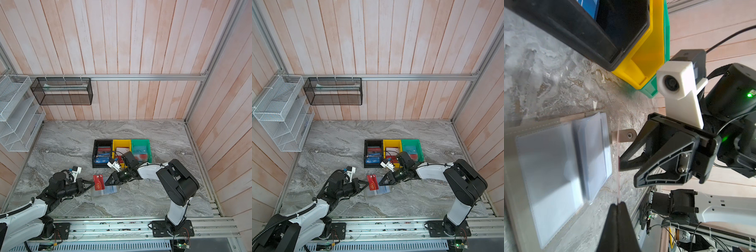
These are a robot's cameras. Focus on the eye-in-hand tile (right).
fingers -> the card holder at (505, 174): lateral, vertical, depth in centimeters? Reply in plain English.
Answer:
7.6 cm to the left, 1.9 cm up and 1.4 cm forward to reach the card holder at (505, 174).
